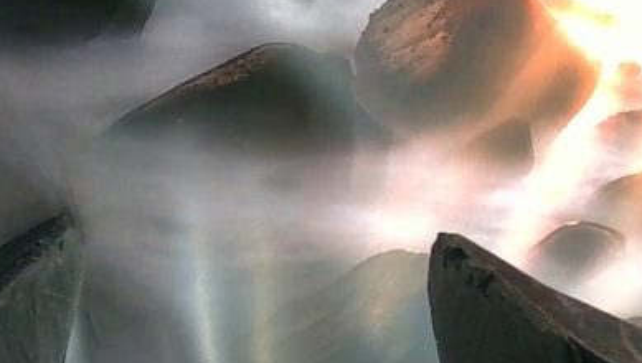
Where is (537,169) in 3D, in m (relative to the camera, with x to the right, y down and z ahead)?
(0.060, -0.004, 0.204)

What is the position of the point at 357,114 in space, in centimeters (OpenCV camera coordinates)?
(0.8, -1.5, 16.1)

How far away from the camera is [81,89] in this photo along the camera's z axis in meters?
0.129

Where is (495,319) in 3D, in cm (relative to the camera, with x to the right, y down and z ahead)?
(2.5, 2.0, 10.7)

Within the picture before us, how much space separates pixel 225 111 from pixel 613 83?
11.3cm

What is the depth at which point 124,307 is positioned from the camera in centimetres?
16.5

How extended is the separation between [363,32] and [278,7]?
0.021 metres

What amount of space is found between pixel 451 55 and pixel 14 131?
0.096 meters

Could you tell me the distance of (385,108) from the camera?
0.165 meters

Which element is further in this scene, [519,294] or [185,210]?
[185,210]

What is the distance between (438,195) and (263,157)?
0.056 m

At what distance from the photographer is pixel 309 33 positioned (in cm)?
14.3

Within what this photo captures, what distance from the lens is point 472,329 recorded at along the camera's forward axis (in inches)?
4.67

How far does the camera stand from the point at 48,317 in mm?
130

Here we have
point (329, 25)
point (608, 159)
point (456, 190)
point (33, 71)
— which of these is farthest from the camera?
point (608, 159)

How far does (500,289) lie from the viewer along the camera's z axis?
0.353 feet

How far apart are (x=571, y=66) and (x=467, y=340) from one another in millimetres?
94

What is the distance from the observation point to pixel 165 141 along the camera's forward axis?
0.143 meters

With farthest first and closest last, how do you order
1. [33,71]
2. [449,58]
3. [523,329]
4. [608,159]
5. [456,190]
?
[608,159] → [456,190] → [449,58] → [33,71] → [523,329]

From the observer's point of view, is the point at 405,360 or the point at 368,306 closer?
the point at 368,306

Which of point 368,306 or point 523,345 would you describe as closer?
point 523,345

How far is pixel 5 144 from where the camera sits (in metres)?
0.129

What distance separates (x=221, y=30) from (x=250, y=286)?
0.071 m
